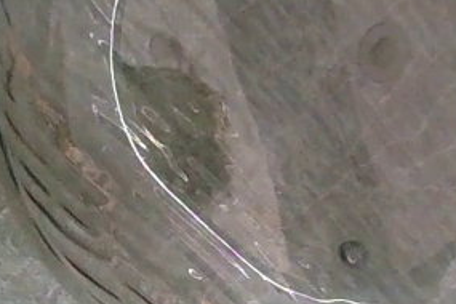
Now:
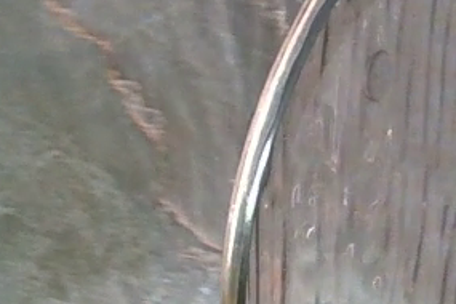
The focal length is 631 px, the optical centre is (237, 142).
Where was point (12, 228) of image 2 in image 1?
out of view
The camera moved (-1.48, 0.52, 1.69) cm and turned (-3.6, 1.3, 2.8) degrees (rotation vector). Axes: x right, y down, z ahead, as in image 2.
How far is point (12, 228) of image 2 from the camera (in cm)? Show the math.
Same point in image 1: out of view, so can't triangulate
Depth by eye ≈ 9.8 cm
